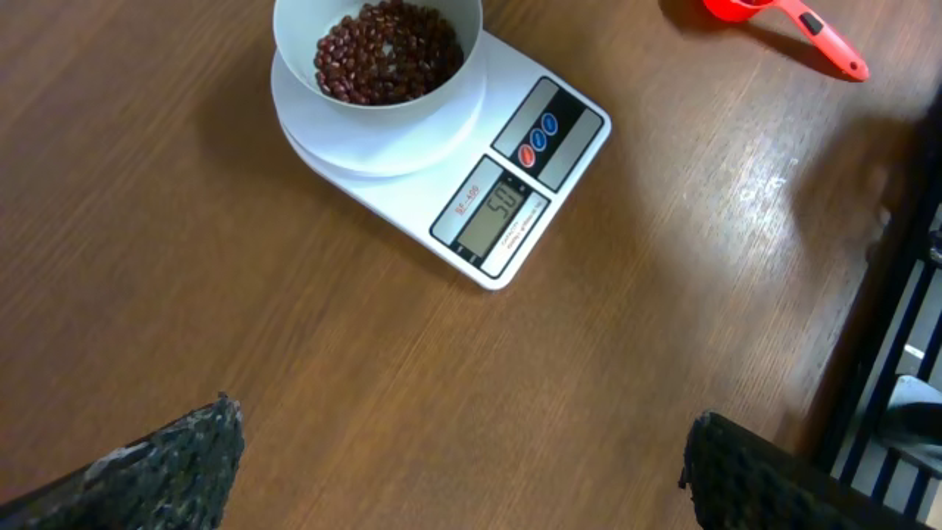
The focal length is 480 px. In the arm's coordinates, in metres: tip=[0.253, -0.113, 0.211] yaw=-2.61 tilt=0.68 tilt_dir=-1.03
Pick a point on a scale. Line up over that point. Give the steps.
Scale: pixel (508, 171)
Where the gripper would land: (474, 395)
Offset right in the image ≈ 0.023 m
Offset up in the image ≈ 0.148 m
Image right, in the arm's axes = (cos(yaw), sin(yaw)) = (cos(-2.61), sin(-2.61)) = (-0.862, -0.507)
Image up, in the arm's axes = (-sin(yaw), cos(yaw)) = (0.507, -0.862)
Move = offset right × image right + offset up × image up = 0.023 × (-0.862, -0.507) + 0.148 × (0.507, -0.862) = (0.055, -0.139) m
Target = tip + move = (0.253, -0.113) + (0.055, -0.139) = (0.308, -0.252) m
Distance to move = √(0.055² + (-0.139)²) = 0.149 m
Lined up to begin with (within 0.02 m)? 0.149 ≥ 0.02, so no
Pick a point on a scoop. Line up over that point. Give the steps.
Scoop: pixel (833, 47)
Where the gripper would land: (474, 395)
Offset right in the image ≈ 0.272 m
Offset up in the image ≈ 0.256 m
Image right, in the arm's axes = (cos(yaw), sin(yaw)) = (cos(-2.61), sin(-2.61)) = (-0.862, -0.507)
Image up, in the arm's axes = (-sin(yaw), cos(yaw)) = (0.507, -0.862)
Move = offset right × image right + offset up × image up = 0.272 × (-0.862, -0.507) + 0.256 × (0.507, -0.862) = (-0.105, -0.359) m
Target = tip + move = (0.253, -0.113) + (-0.105, -0.359) = (0.148, -0.472) m
Distance to move = √((-0.105)² + (-0.359)²) = 0.374 m
Lined up to begin with (within 0.02 m)? 0.374 ≥ 0.02, so no
